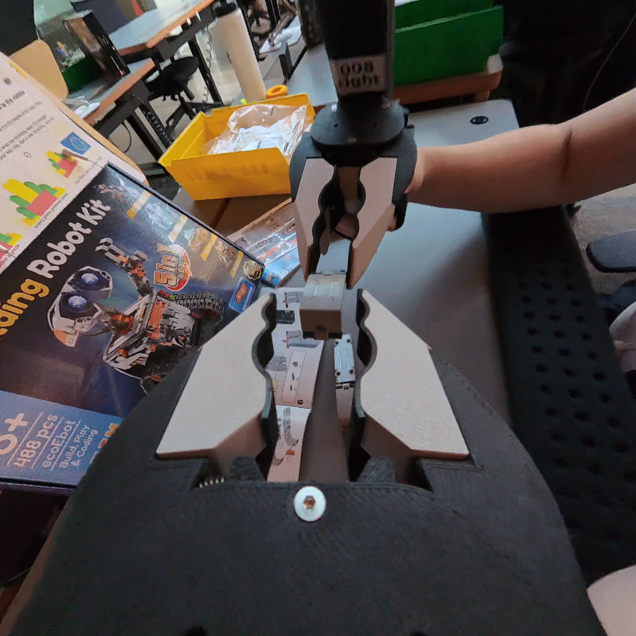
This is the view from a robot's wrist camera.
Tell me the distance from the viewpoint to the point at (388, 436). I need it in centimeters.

6.6 cm, roughly.

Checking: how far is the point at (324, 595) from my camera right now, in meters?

The point at (324, 595) sits about 0.040 m away.

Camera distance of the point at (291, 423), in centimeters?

It's about 30.5 cm away.

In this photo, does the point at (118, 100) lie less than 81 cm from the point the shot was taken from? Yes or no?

No

